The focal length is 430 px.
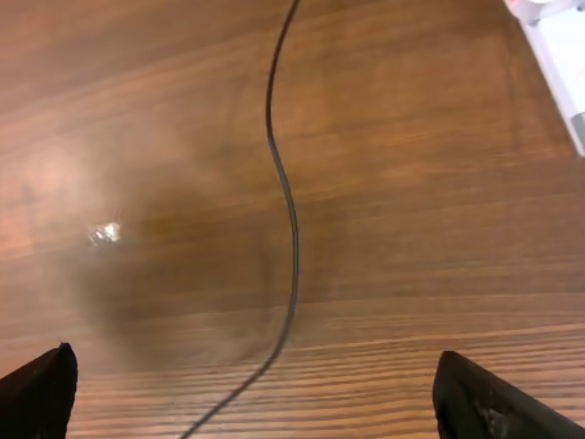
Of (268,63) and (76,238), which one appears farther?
(76,238)

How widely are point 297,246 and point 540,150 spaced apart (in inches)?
7.63

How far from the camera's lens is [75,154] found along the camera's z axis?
0.401 m

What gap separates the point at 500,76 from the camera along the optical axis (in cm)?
33.3

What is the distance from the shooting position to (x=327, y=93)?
1.171 ft

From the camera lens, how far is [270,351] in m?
0.358

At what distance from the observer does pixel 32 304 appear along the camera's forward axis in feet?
1.326

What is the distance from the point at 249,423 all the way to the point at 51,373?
313mm

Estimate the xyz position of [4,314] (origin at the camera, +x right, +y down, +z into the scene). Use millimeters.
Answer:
(-294, 98, 410)

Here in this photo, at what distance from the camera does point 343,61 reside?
13.99 inches

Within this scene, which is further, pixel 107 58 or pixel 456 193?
pixel 107 58

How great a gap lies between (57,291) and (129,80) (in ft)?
0.711

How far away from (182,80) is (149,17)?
0.243 ft

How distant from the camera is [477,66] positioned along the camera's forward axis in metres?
0.336

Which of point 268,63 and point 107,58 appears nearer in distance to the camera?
point 268,63

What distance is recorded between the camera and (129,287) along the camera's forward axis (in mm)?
385

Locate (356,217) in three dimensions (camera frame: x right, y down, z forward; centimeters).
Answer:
(5.1, -0.2, 34.9)
